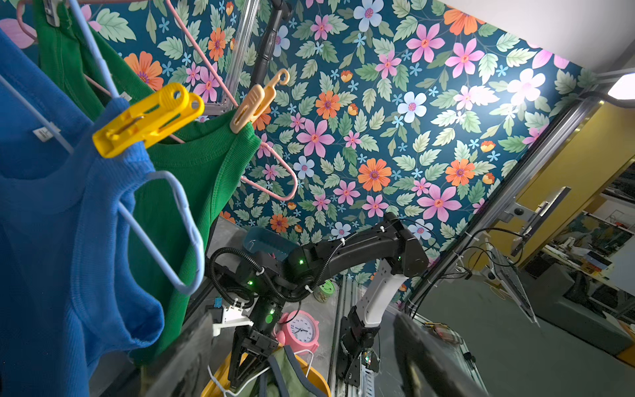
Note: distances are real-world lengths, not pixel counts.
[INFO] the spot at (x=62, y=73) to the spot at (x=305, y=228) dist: 83.6cm
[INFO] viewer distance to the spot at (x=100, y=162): 12.5cm
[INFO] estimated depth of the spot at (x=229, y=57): 79.4cm
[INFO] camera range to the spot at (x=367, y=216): 92.2cm
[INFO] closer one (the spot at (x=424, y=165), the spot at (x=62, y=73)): the spot at (x=62, y=73)
